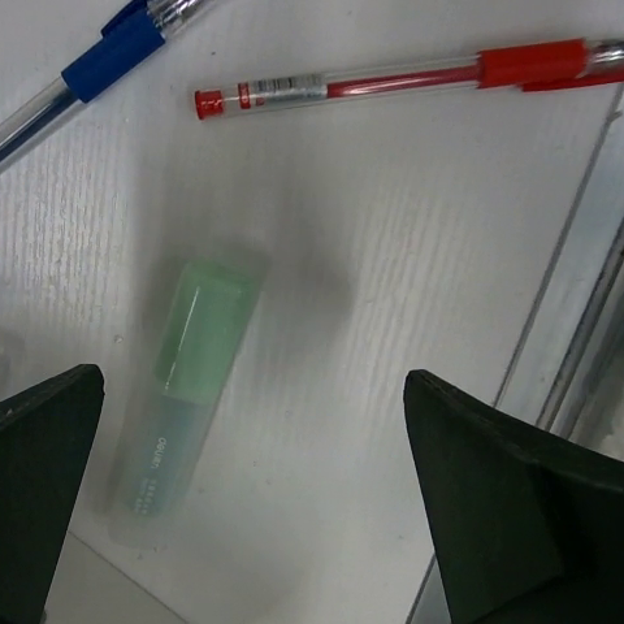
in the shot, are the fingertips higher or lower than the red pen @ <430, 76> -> Lower.
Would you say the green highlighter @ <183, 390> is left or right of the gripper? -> Left.
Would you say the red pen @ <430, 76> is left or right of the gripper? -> Right.
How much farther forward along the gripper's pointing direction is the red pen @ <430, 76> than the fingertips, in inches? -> About 2.5 inches.
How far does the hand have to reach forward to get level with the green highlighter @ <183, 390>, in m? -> About 0.012 metres.
